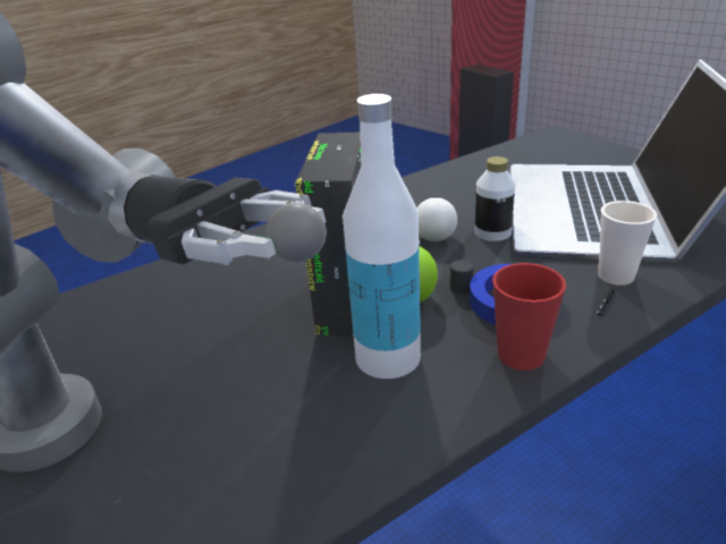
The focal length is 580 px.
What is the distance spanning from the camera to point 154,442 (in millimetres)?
593

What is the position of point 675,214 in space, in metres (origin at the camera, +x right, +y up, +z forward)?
(0.454, 0.083, 0.846)

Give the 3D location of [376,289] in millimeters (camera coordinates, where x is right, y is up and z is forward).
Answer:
(13, -18, 588)

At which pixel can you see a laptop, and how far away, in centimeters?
[656, 180], 94.9 centimeters

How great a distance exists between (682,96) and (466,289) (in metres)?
0.539

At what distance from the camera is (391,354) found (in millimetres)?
632

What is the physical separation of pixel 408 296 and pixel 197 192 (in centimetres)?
23.6

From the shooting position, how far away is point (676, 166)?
2.947 feet

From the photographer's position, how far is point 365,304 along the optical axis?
1.980ft

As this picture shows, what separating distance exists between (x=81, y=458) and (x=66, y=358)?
17.9 cm

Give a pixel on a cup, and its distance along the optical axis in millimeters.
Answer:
[523,316], 600 millimeters

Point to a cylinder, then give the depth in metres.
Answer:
[461,275], 0.764 metres

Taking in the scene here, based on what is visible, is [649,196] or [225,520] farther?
[649,196]

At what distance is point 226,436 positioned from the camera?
59.3 centimetres

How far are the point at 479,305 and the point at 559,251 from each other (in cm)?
18.8

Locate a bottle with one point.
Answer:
[495, 201]

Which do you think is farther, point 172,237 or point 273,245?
point 172,237

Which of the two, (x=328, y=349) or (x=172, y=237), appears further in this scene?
(x=328, y=349)

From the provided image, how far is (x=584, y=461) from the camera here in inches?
65.68

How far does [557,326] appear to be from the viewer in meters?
0.709

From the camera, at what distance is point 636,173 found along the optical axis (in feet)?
3.397
